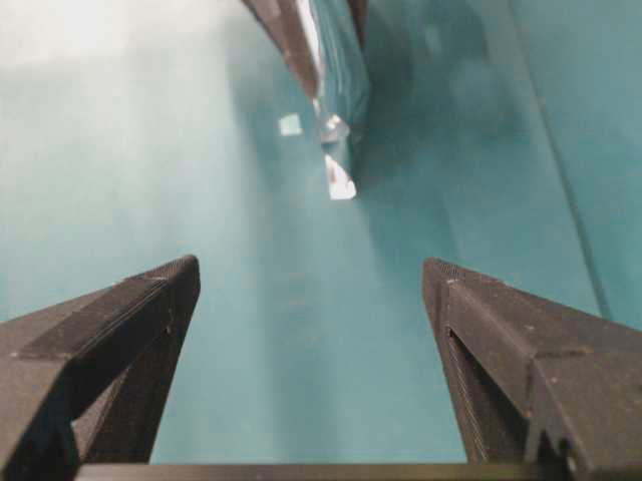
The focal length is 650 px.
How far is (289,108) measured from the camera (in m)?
0.404

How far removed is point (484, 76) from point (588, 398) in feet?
1.150

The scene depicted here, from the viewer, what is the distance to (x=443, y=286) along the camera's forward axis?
0.132 metres

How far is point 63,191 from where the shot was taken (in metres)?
0.400

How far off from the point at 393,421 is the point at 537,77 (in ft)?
0.731

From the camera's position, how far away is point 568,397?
80mm

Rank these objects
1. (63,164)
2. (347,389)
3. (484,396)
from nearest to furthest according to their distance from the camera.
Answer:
(484,396), (347,389), (63,164)

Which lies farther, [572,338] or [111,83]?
[111,83]

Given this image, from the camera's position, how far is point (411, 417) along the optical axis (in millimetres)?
354

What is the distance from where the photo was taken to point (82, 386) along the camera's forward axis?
96 mm

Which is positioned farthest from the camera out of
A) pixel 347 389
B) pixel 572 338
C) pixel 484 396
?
pixel 347 389

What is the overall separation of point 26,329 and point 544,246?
1.055 feet

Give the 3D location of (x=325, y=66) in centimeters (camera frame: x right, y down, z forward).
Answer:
(0.3, -7.0, 25.0)

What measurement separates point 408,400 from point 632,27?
26.5 cm

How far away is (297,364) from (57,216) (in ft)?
0.564

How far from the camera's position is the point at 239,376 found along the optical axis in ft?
1.200

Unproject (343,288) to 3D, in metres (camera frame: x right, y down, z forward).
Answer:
(0.015, 0.022, 0.374)

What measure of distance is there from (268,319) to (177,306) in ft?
0.774

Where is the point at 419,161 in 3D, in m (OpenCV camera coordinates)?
(0.061, -0.053, 0.389)

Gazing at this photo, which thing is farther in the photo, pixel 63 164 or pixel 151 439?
pixel 63 164

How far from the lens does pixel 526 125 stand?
0.390 metres

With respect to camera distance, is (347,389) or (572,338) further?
(347,389)

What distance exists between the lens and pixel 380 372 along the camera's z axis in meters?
0.361
